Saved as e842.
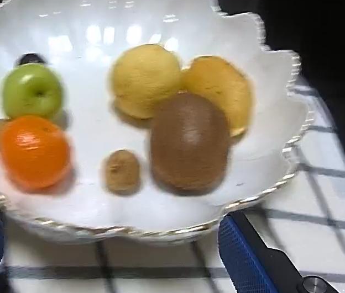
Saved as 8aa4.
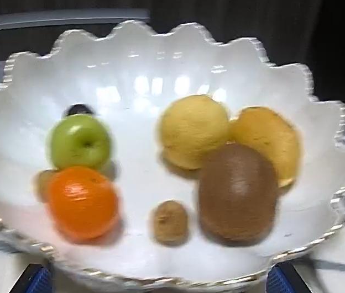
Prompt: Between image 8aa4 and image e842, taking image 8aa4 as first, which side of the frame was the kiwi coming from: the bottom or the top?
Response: the bottom

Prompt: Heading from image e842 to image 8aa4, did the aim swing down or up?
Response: up

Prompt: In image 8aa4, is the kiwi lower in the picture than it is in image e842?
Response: yes

